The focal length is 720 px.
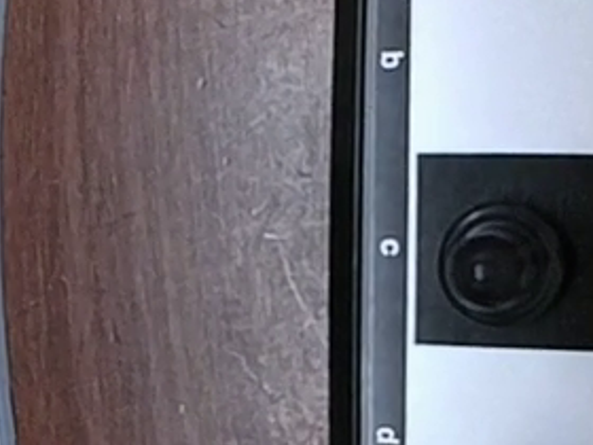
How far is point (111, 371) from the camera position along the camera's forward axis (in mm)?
157

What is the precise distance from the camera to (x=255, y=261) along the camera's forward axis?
5.68 inches

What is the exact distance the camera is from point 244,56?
0.146 m

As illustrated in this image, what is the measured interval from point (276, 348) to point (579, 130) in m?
0.072

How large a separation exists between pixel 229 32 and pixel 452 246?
0.229ft

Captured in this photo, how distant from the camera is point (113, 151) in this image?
157mm

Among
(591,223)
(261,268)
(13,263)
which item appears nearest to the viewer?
(591,223)

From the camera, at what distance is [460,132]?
0.373ft

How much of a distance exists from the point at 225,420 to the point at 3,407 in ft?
0.214

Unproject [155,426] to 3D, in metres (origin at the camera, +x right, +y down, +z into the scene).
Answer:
(-0.032, 0.044, 0.152)

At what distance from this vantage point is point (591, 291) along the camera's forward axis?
105 millimetres

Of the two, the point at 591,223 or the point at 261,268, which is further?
the point at 261,268

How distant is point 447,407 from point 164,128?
0.274 feet

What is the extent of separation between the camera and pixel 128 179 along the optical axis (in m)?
0.156

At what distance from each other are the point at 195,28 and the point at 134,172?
34mm

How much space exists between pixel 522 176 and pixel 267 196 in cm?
5.3

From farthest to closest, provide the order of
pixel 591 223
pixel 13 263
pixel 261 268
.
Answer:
pixel 13 263 > pixel 261 268 > pixel 591 223

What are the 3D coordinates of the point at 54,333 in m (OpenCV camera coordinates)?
(-0.058, 0.025, 0.163)

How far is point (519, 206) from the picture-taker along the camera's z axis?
107 mm

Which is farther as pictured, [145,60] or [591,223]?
[145,60]

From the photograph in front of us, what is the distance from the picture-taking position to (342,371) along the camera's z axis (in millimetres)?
121

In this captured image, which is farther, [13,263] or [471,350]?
[13,263]

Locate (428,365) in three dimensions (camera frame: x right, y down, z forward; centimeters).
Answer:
(2.1, 2.3, 11.4)
